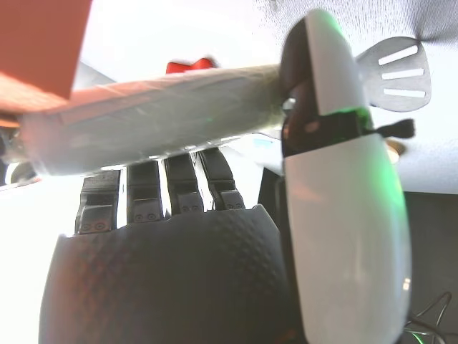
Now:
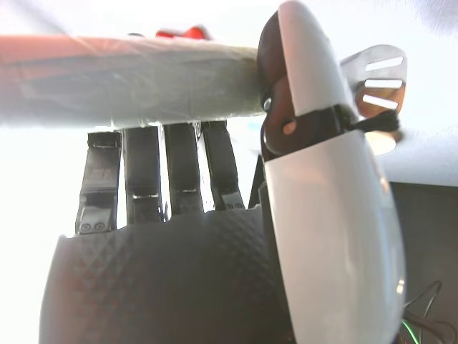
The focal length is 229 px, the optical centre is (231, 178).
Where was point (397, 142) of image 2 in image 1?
[400, 155]
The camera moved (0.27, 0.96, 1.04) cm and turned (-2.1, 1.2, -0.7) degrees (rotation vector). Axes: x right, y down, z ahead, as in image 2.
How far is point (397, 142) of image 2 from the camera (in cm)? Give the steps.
In image 1: (400, 155)
Lens distortion: too large to triangulate
Depth by eye: about 37.8 cm
